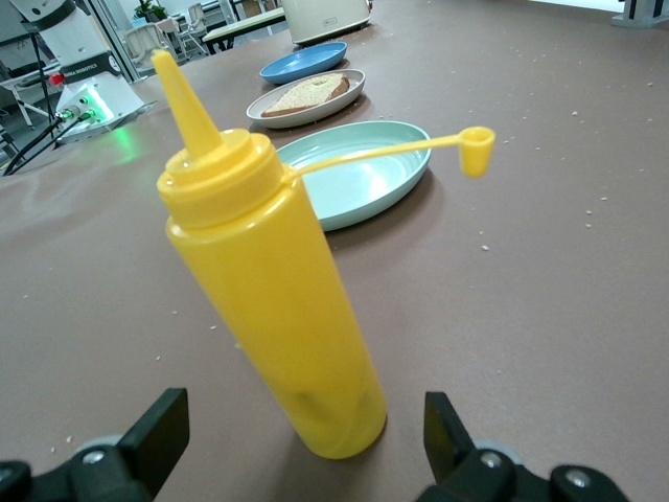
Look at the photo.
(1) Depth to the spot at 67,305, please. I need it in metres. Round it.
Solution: 0.37
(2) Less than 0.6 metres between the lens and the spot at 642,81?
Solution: yes
